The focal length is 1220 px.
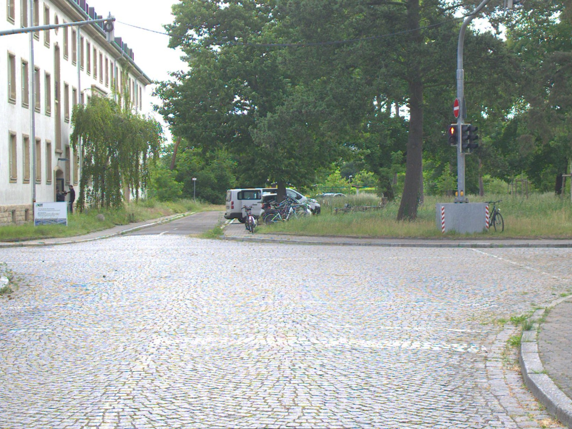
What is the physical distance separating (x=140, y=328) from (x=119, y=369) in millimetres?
3228

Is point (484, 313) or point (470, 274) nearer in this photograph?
point (484, 313)

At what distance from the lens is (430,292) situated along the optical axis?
18697 mm

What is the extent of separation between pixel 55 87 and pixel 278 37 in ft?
44.2

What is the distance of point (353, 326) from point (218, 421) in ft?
18.7

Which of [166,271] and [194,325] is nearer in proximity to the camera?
[194,325]

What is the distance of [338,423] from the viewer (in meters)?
8.30

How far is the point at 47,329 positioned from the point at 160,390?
5073mm

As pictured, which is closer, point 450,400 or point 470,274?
point 450,400

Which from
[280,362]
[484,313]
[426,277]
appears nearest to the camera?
[280,362]

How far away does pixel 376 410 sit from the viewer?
878cm

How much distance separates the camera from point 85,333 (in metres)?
13.7

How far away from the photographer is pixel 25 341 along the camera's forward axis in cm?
1306

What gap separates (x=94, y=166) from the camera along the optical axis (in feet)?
221

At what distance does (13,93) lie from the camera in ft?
170

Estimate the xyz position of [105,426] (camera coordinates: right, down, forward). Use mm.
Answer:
(-1183, 1382, 8028)

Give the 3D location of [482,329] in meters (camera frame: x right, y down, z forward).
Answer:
(2.26, 1.33, 14.19)

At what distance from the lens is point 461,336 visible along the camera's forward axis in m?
13.4

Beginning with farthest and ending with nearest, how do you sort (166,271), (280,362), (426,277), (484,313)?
(166,271)
(426,277)
(484,313)
(280,362)

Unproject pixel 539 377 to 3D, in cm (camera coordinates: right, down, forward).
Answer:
(206, 132, 999)

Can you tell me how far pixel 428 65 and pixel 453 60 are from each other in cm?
82

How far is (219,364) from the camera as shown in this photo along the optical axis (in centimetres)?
1088

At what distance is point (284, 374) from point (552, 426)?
2672mm
